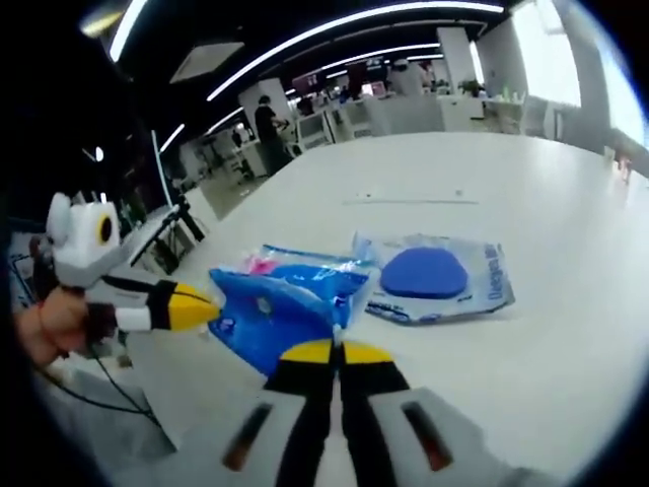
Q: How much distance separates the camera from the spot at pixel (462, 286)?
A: approx. 21.1 centimetres
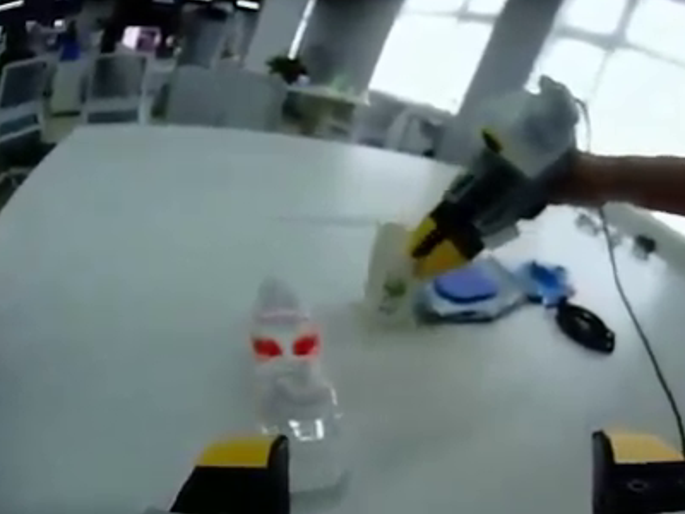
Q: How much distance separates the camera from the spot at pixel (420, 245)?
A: approx. 33.0 centimetres
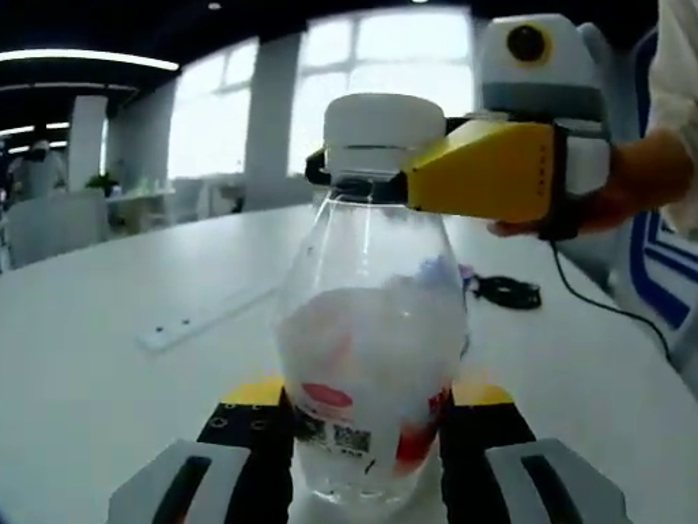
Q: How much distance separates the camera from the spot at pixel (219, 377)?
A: approx. 21.1 centimetres
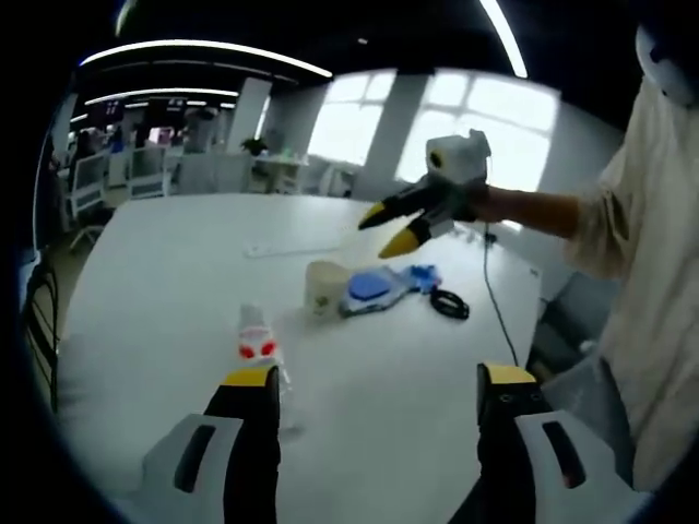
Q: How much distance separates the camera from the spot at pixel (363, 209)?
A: approx. 124.2 centimetres
